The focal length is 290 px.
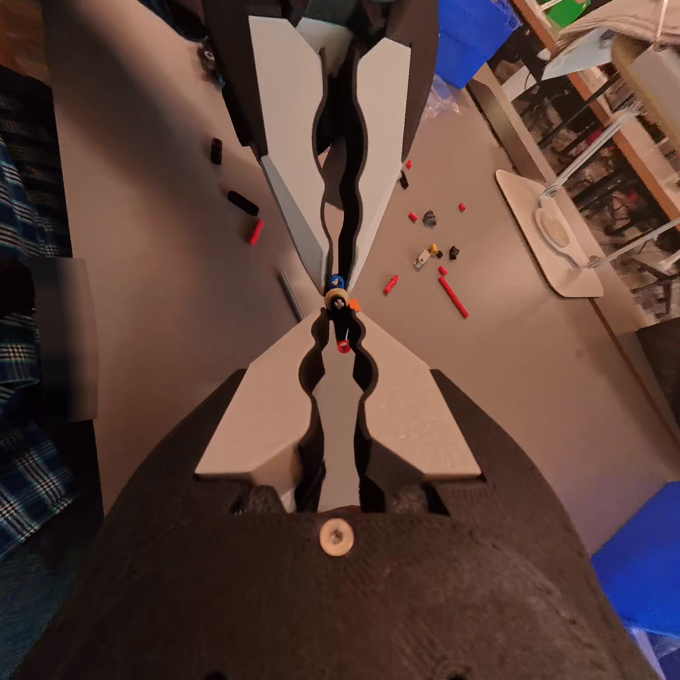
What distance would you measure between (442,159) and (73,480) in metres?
0.506

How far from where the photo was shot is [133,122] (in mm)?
197

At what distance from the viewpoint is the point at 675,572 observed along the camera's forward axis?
0.189m

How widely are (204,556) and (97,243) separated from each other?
184mm

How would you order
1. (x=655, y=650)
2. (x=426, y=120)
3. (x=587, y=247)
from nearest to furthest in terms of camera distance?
(x=655, y=650) → (x=426, y=120) → (x=587, y=247)

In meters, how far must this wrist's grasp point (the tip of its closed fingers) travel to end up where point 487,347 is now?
0.196

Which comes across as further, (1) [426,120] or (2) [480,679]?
(1) [426,120]

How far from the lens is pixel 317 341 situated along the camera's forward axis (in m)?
0.107

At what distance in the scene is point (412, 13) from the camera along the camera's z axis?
0.112 meters

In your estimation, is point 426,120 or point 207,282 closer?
point 207,282

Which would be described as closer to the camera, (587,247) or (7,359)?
(7,359)

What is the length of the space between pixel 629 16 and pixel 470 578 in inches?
22.92

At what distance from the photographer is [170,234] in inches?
7.11

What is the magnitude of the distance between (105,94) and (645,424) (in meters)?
0.641

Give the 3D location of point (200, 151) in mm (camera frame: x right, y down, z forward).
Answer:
(-105, -141, 213)

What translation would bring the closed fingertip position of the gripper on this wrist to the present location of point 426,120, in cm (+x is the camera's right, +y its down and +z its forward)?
(12.3, -29.7, 25.2)

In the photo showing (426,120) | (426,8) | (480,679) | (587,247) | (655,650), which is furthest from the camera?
(587,247)

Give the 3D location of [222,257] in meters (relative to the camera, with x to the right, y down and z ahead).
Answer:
(-0.079, -0.055, 0.191)

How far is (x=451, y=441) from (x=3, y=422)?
0.274 meters

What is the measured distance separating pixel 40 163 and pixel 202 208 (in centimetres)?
14.1

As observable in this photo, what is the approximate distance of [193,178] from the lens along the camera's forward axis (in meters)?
0.203

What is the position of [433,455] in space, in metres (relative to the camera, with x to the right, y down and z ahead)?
(0.022, 0.027, 0.067)

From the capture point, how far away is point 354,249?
134 millimetres

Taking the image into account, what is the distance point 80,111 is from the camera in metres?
0.183

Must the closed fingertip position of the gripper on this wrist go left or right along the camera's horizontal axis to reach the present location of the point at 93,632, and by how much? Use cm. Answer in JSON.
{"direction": "left", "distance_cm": 3.5}

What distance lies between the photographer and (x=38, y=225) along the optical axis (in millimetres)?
170

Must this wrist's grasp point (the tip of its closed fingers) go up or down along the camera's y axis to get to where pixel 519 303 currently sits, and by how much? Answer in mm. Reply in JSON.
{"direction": "up", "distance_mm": 28}
